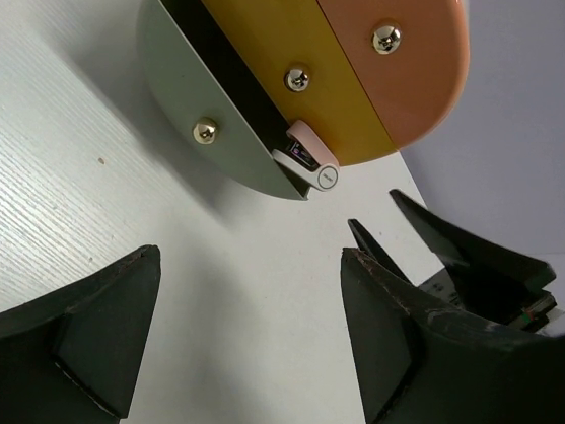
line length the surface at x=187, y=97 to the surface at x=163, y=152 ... 6.9 centimeters
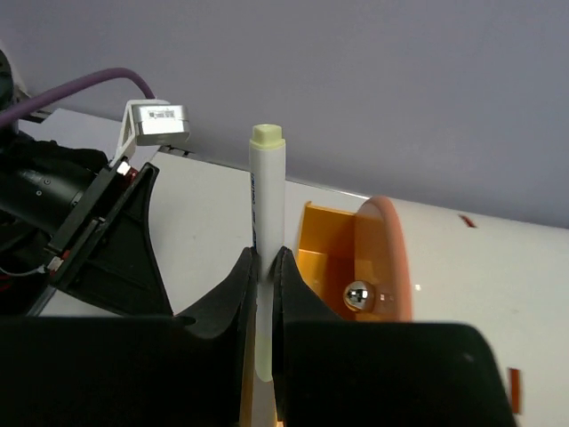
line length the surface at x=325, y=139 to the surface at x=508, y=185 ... 31.5 centimeters
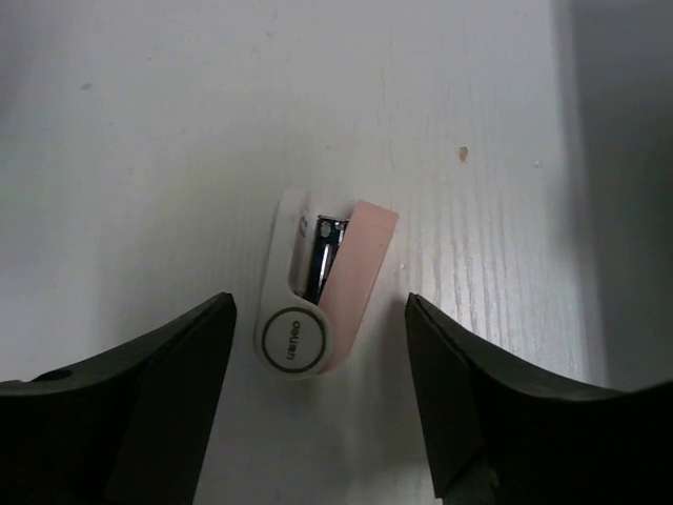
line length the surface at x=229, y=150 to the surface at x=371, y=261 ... 8.0 centimeters
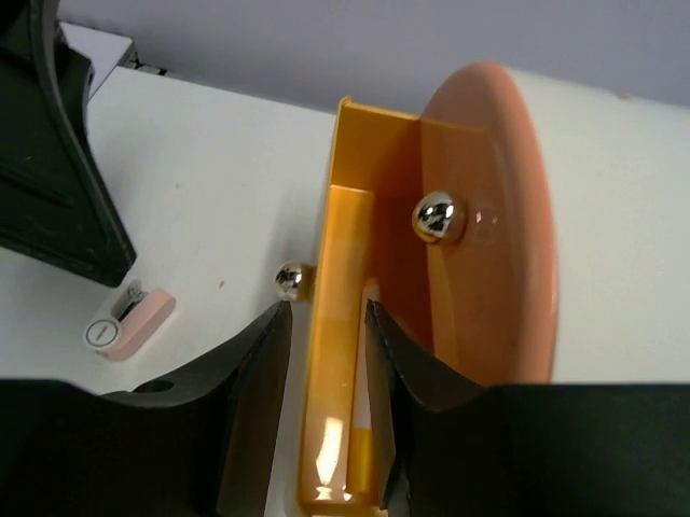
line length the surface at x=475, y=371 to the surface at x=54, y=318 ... 33.6 centimeters
